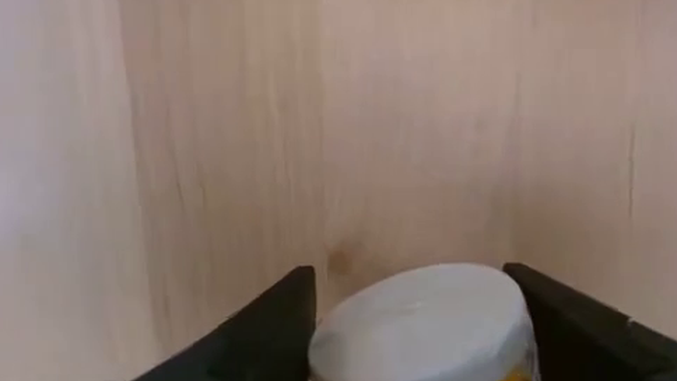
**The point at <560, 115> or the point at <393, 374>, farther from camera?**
Farther: the point at <560, 115>

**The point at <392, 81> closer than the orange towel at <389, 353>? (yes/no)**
I can't find the orange towel in this picture.

